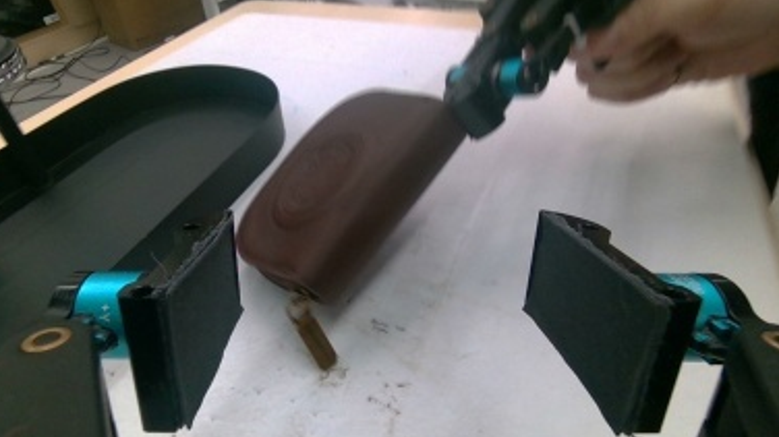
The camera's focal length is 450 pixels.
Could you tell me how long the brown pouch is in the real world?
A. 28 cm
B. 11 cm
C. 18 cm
B

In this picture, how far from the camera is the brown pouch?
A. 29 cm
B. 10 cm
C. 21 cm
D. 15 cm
C

